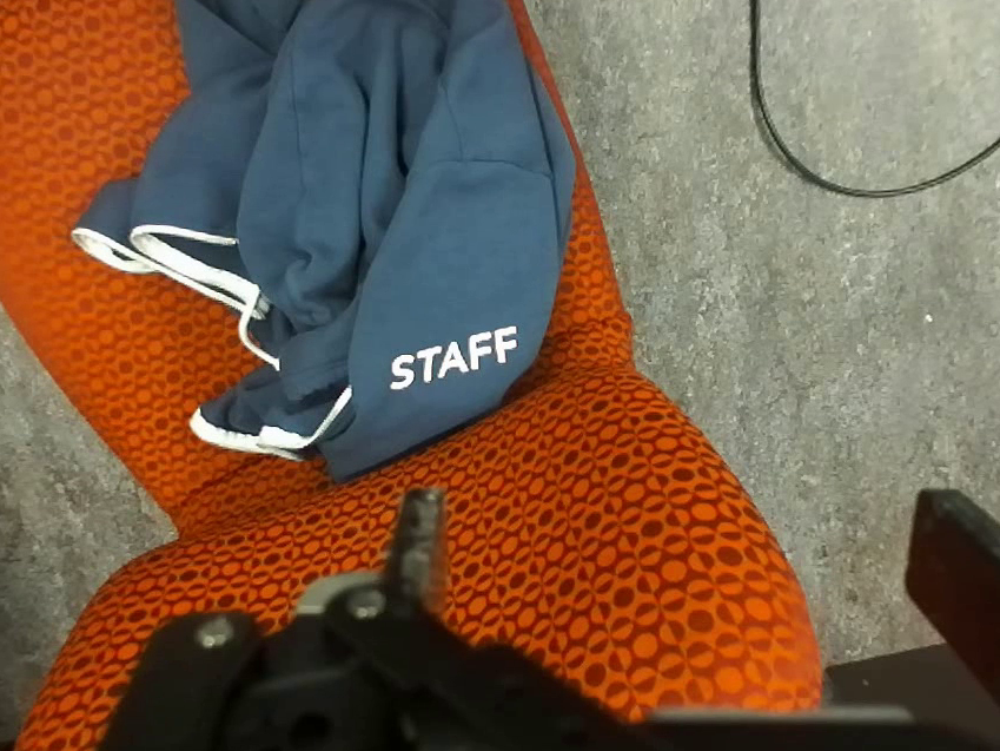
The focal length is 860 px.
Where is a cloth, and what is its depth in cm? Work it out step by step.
Position in the image: (349, 191)
Endpoints: (75, 230), (568, 230)
Size in the image = 568 − 75 = 493 px
Physical size ≈ 38.9 cm
Depth = focal length × physical size ÷ size in the image = 860 × 38.9 ÷ 493 = 67.9 cm
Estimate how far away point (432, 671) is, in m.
0.095
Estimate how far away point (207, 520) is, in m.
0.792
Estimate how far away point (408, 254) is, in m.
0.615
